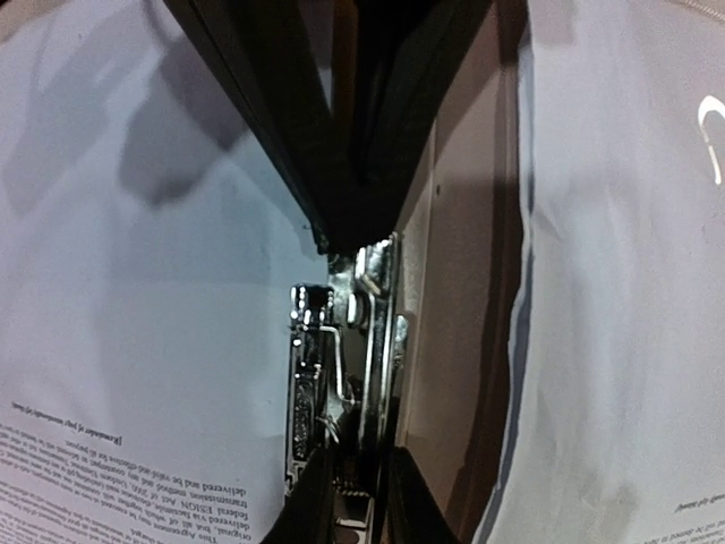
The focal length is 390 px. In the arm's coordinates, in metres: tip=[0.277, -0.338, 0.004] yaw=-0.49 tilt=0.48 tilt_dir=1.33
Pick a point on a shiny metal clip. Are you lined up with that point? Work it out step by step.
Shiny metal clip: pixel (346, 351)
Spot straight below the gripper: (360, 465)
Gap right in the picture: about -0.004 m
Gap up in the picture: about 0.032 m
Picture right, in the arm's axes = (cos(yaw), sin(yaw)) = (cos(-0.49), sin(-0.49)) = (0.882, -0.471)
Picture up, in the arm's axes = (-sin(yaw), cos(yaw)) = (0.471, 0.882)
Move = gap right * picture right + gap up * picture up = -0.004 * (0.882, -0.471) + 0.032 * (0.471, 0.882) = (0.012, 0.030) m
Target = tip + move = (0.277, -0.338) + (0.012, 0.030) = (0.289, -0.308) m
Distance to move = sqrt(0.012^2 + 0.030^2) = 0.032 m
Lined up (within 0.02 m)? 0.032 >= 0.02, so no
